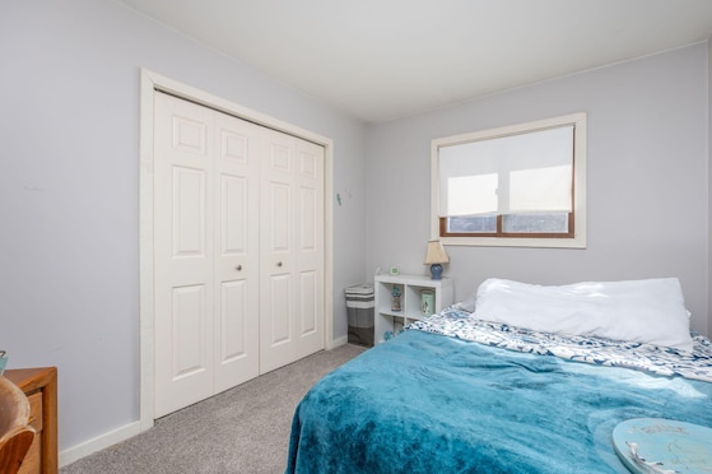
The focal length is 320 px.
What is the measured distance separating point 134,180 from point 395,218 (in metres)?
2.43

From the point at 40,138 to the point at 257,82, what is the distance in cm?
148

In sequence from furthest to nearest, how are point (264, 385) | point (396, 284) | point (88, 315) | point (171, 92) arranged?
point (396, 284), point (264, 385), point (171, 92), point (88, 315)

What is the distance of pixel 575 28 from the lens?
6.64 ft

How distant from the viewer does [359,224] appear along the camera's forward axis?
373 cm

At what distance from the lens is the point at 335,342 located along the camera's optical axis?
134 inches

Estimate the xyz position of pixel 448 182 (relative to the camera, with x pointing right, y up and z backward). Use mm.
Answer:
(952, 553, -3225)

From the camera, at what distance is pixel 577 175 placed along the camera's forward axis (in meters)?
2.57

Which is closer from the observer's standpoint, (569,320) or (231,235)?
(569,320)

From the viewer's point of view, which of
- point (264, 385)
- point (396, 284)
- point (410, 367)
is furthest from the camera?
point (396, 284)

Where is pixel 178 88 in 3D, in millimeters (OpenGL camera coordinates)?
(-1168, 983, -2120)

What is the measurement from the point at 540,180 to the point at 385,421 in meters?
2.48

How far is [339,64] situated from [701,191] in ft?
9.05

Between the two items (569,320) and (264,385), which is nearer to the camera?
(569,320)

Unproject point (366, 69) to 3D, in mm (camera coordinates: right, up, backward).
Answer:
(86, 1356, -2567)

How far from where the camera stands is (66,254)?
170 centimetres

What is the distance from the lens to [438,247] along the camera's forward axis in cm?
311

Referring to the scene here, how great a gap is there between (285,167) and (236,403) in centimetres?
193

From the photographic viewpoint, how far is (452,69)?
8.35ft

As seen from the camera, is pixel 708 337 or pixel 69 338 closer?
pixel 69 338

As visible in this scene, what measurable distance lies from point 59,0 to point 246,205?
4.88ft

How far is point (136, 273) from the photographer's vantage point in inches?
77.1

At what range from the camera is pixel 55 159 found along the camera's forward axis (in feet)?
5.44
